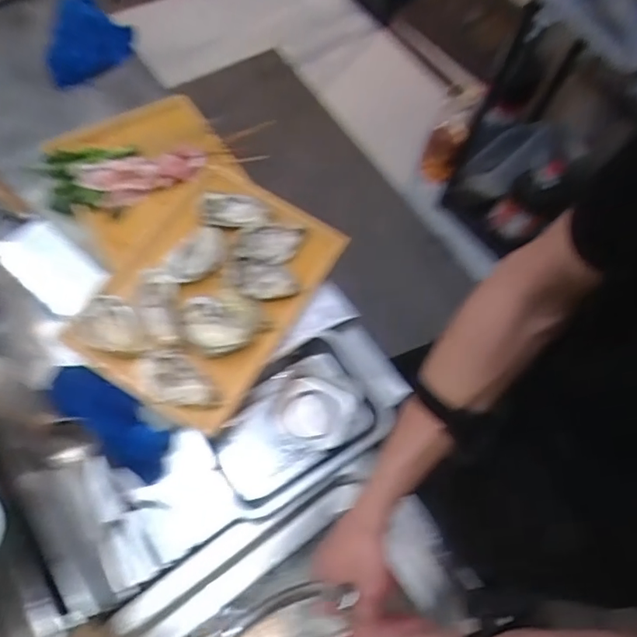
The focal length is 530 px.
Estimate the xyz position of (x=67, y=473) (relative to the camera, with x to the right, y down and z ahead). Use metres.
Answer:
(-0.332, 0.206, 0.698)

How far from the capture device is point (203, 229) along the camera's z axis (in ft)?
2.607

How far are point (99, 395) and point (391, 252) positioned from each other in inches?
47.78

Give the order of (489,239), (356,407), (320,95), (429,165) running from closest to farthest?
(356,407), (489,239), (429,165), (320,95)

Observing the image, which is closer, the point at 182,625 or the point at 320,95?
the point at 182,625

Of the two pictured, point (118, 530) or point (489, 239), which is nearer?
point (118, 530)

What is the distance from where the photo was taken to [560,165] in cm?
160.4

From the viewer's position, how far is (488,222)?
67.59 inches

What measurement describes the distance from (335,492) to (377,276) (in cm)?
107.5

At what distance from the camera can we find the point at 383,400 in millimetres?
775

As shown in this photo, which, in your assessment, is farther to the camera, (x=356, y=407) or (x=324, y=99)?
(x=324, y=99)

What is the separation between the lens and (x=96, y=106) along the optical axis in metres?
1.050

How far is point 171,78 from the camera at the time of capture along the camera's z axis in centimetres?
239.7

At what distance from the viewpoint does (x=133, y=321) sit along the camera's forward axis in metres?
0.714

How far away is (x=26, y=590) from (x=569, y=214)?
63.5cm

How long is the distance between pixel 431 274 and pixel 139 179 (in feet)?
3.592

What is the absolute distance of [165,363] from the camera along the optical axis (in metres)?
0.701

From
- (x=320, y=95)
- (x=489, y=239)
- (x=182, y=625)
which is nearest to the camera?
(x=182, y=625)

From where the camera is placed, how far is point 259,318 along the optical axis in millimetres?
746

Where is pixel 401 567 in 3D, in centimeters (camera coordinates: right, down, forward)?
(11.7, 35.2, 74.3)

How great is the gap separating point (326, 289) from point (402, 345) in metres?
1.006

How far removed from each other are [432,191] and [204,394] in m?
1.484

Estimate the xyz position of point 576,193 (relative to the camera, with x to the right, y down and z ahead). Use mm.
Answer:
(787, -383, 1608)
